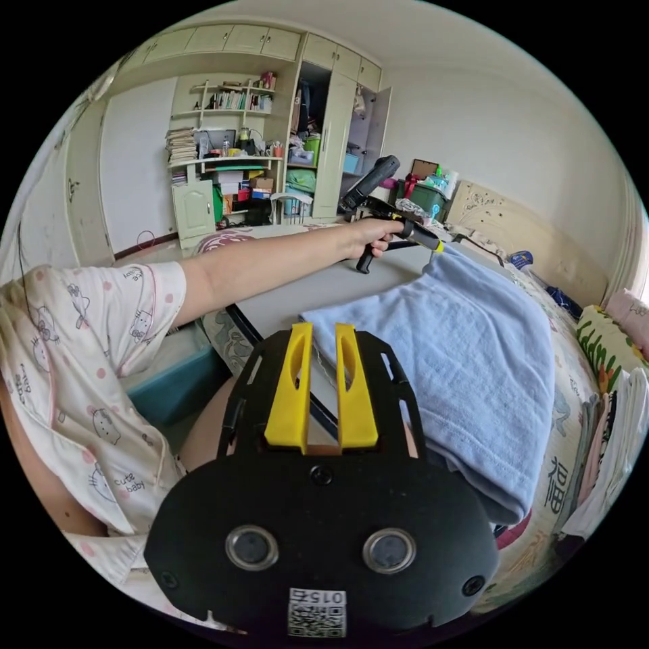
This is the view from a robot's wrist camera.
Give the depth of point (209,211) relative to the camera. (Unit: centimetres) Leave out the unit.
175.1
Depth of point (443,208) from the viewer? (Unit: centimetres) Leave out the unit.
188.2
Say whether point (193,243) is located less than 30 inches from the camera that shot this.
No
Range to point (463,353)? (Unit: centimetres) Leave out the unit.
20.8
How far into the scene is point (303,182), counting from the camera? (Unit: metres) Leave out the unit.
2.240
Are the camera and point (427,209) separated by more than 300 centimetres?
No
